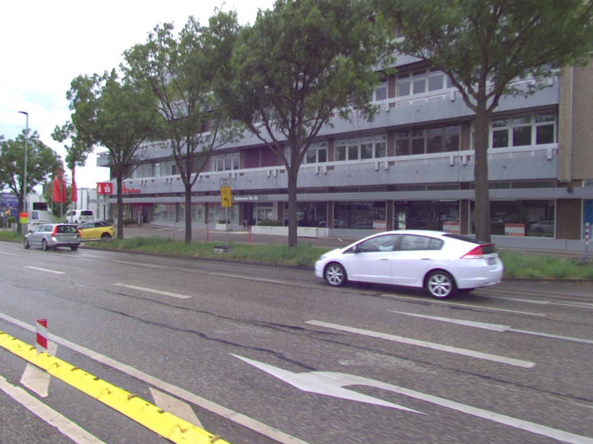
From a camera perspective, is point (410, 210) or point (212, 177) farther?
point (410, 210)

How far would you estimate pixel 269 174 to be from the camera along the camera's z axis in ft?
119

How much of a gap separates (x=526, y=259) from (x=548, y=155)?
20.0 m

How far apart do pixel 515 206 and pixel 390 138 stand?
16.2 m

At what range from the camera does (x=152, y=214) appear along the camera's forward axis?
4928 centimetres

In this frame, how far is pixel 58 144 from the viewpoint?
74.0 ft

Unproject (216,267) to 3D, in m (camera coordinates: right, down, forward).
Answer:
(-3.05, 1.68, 16.14)

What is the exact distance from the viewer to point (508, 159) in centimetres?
2654

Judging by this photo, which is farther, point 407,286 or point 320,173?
point 320,173

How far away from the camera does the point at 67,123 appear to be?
902 inches

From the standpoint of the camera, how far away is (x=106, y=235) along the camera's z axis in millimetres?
30184

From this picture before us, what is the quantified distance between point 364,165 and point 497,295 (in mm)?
22727

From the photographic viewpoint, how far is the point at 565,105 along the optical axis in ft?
77.4

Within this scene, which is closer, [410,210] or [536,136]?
[536,136]

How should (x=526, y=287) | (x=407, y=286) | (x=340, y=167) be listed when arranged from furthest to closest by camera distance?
(x=340, y=167), (x=407, y=286), (x=526, y=287)

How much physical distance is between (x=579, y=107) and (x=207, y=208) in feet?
101

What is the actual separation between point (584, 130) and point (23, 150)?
136 feet

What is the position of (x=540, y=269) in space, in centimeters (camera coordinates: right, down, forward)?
(447, 86, 841)

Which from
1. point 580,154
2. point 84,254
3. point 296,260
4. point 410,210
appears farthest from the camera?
point 410,210

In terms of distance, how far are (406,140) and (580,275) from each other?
19.7 meters

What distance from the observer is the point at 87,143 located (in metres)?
26.4

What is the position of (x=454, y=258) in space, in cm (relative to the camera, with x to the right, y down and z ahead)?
(318, 71, 906)

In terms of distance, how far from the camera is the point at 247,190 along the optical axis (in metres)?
37.8
